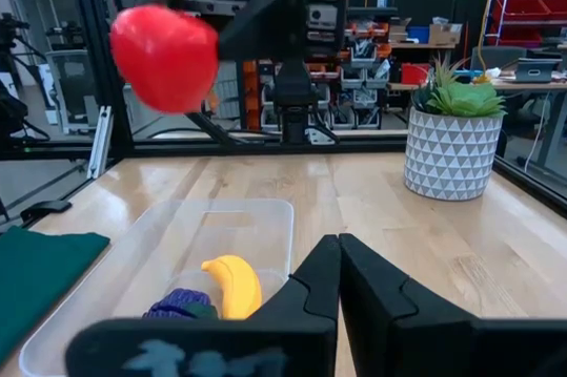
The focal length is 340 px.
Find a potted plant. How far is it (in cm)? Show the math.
Pixel: (457, 112)
Opposite edges: (444, 198), (461, 83)
Size in the image = sqrt((461 - 444)^2 + (198 - 83)^2) = 116 px
True size ≈ 16.5 cm
Depth = focal length * true size / size in the image = 340 * 16.5 / 116 = 48.4 cm
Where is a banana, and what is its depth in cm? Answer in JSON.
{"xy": [228, 268], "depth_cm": 31.0}
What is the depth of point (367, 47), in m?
1.99
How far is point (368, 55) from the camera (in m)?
2.00
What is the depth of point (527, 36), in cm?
342.5
